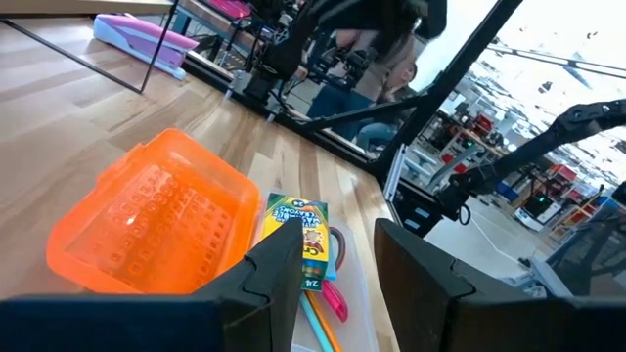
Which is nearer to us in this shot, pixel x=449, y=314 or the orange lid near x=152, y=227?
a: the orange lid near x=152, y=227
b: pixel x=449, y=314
b

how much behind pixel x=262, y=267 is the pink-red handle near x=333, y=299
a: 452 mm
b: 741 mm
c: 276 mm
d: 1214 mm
c

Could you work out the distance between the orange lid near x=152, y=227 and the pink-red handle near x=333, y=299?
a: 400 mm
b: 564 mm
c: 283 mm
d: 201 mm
d

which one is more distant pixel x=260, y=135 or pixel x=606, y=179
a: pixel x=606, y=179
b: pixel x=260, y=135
a

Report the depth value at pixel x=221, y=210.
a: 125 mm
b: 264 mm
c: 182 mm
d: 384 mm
d

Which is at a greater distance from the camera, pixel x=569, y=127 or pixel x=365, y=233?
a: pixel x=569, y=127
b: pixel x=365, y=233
a

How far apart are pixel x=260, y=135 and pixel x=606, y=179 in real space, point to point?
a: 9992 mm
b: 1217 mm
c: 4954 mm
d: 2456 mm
c

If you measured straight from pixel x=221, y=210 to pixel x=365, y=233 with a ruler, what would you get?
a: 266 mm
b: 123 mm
a

